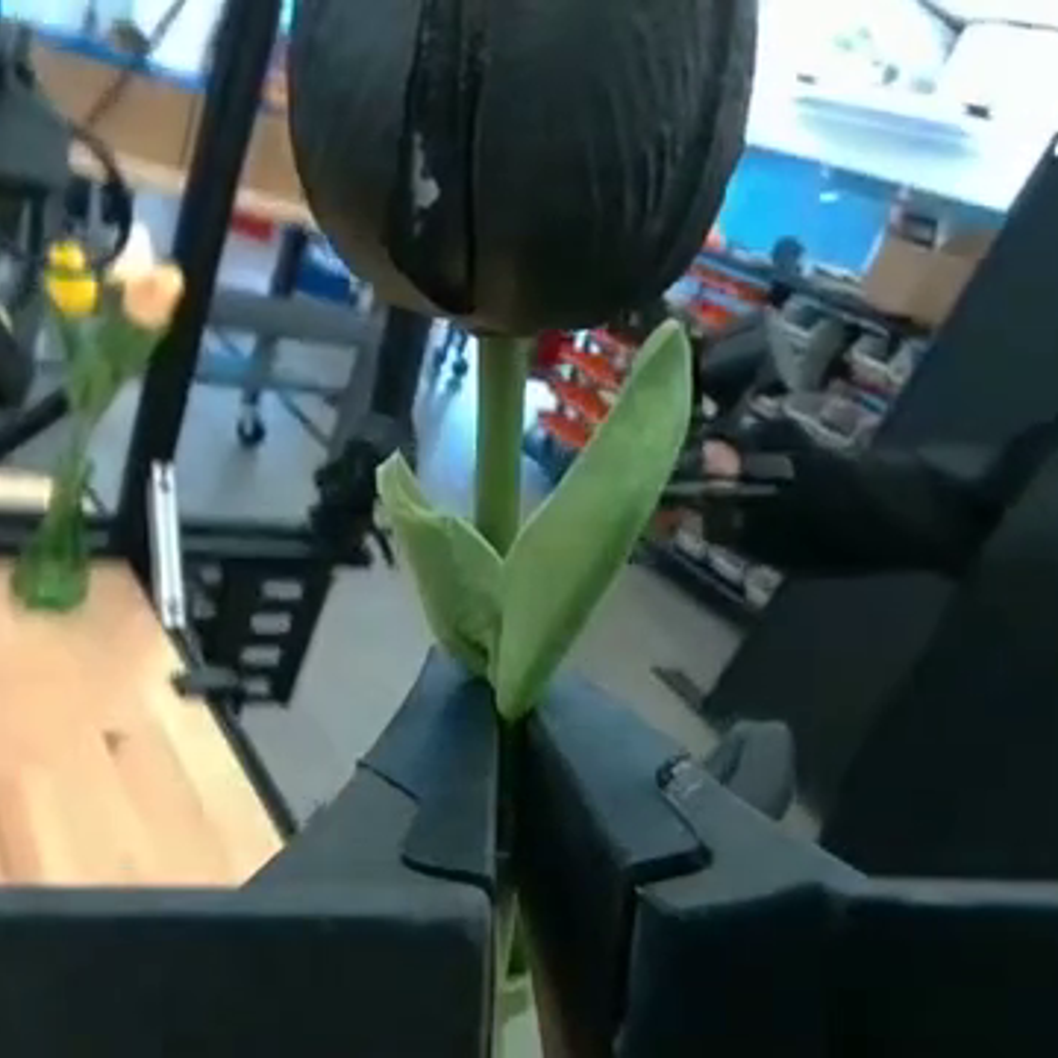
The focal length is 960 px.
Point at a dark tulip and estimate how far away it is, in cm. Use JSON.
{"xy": [518, 148], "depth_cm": 8.2}
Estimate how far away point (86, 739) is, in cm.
69.7
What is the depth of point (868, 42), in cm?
424.5
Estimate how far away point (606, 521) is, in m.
0.094
